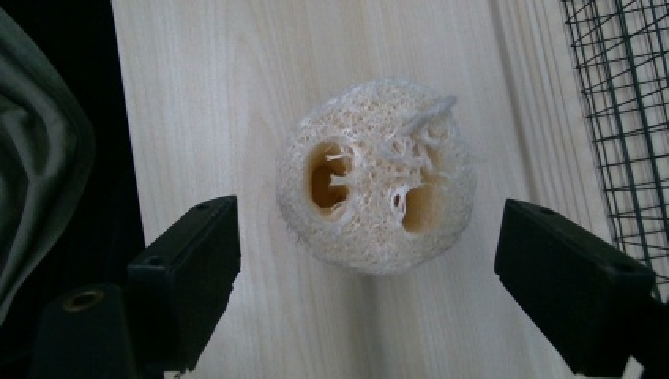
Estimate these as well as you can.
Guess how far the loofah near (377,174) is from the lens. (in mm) 107 mm.
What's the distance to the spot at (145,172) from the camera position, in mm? 185 mm.
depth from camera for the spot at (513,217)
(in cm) 9.1 cm.
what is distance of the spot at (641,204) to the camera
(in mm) 180 mm.
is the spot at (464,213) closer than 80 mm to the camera No.
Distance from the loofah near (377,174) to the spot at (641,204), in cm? 16.6 cm.
